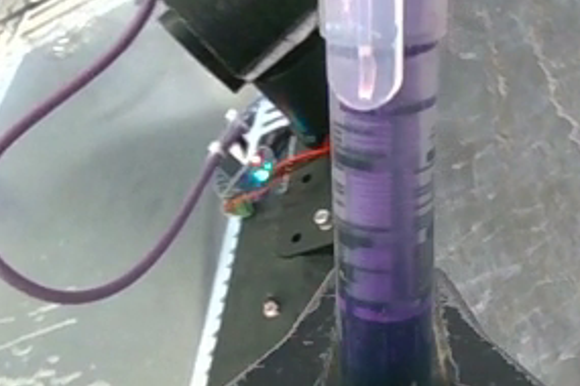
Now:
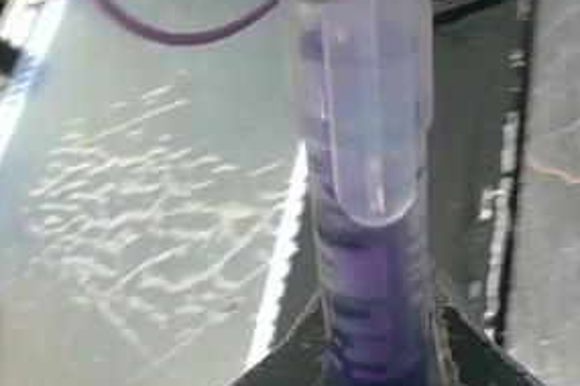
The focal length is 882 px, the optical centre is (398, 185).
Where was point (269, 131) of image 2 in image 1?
[161, 358]
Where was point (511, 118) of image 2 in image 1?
hidden
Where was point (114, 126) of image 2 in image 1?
[1, 344]
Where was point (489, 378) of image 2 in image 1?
on the gripper
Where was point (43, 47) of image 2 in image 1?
out of view
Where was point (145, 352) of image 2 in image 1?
out of view
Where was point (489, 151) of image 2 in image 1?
out of view
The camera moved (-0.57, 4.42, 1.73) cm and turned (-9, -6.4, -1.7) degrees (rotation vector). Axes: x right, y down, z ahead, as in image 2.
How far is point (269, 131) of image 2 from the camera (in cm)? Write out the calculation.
In image 1: (161, 358)
Lens distortion: small
Without the rotation = (161, 358) rotated by (9, 6.4, 1.7) degrees = (264, 210)
Shift in y = 210 - 131 = 79 px
Pixels from centre = 210 - 185 = 25 px
Depth = (focal length · move down - pixels from centre · move ahead) / shift = (882 · 4.42 - 25 · 1.73) / 79 = (3898.44 - 43.25) / 79 = 3855.19 / 79 = 48.8 cm
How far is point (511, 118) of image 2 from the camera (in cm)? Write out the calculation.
In image 1: hidden, so can't triangulate
Estimated depth ≈ 38.0 cm
